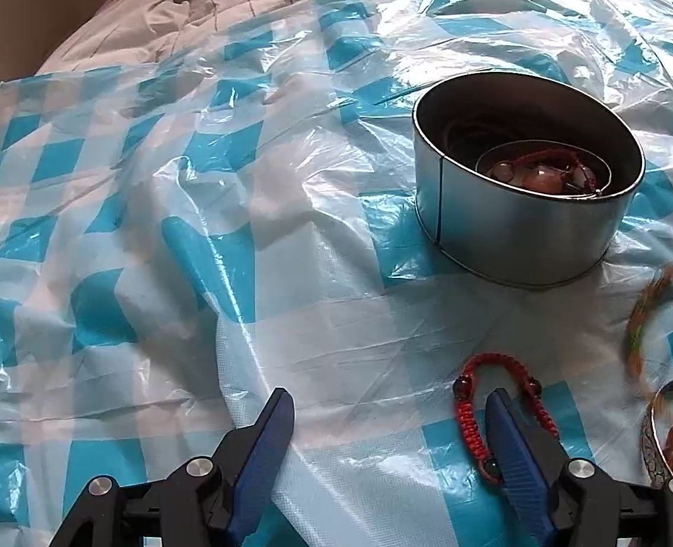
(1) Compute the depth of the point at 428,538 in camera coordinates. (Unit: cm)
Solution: Maybe 8.8 centimetres.
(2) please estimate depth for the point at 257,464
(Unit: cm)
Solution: The point at 257,464 sits about 8.5 centimetres away.
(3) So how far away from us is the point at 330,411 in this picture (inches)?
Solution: It's roughly 4.8 inches from the lens.
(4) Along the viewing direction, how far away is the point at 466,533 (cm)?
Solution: The point at 466,533 sits about 8.7 centimetres away.
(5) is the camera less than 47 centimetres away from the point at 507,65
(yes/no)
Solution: Yes
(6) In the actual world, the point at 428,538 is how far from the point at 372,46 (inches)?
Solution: About 13.2 inches apart.
